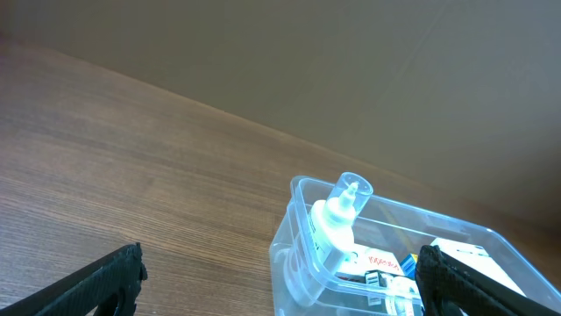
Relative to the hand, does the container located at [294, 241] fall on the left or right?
right
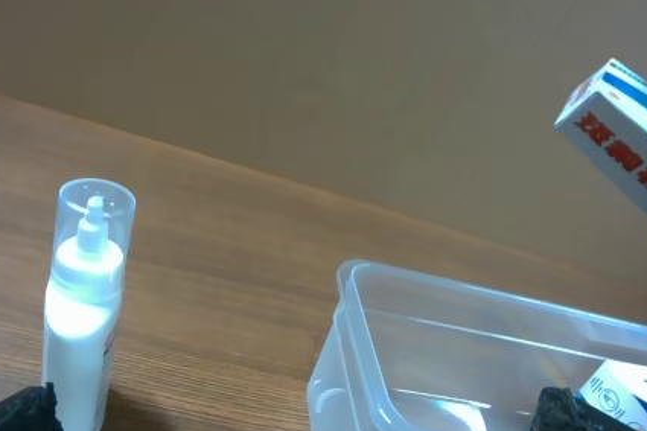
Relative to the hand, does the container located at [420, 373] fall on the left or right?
right
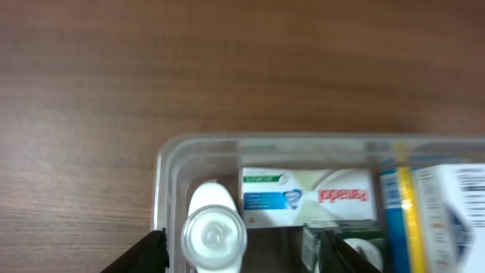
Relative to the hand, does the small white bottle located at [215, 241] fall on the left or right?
left
